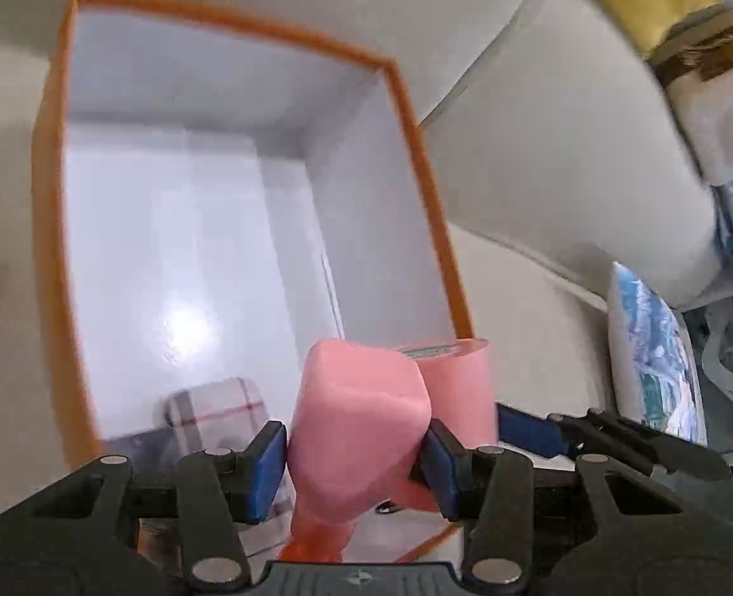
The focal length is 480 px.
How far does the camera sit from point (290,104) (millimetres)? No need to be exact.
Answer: About 311 mm
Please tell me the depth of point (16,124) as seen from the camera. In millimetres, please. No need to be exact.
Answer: About 230 mm
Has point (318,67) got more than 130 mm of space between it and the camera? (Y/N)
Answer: Y
